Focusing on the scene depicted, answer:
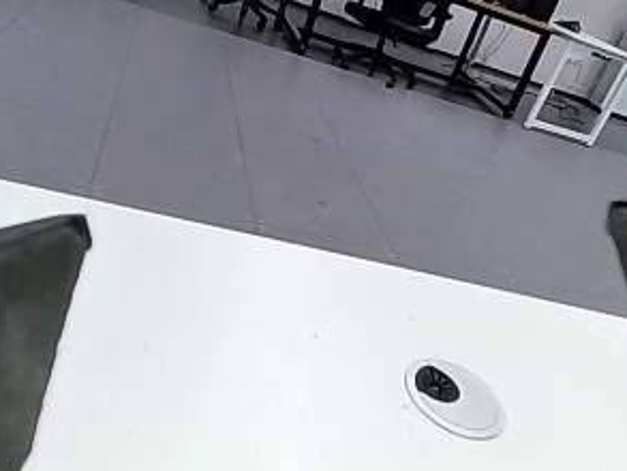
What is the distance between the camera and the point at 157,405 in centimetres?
30.7

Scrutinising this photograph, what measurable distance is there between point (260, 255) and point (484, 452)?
0.621ft

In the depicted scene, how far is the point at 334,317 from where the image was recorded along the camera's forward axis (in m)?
0.421

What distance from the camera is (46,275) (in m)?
0.085

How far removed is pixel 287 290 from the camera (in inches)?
16.83

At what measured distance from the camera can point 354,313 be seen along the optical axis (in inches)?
17.07

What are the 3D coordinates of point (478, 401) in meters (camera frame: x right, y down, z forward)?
(0.101, 0.101, 0.401)

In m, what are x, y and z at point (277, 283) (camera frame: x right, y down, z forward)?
(-0.024, 0.032, 0.430)

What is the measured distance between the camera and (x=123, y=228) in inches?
16.54

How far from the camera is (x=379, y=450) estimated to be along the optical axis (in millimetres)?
336

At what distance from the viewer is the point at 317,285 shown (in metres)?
0.446

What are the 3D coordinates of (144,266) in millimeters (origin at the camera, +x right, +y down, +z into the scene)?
(-102, 18, 395)

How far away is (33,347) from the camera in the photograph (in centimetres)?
8.3
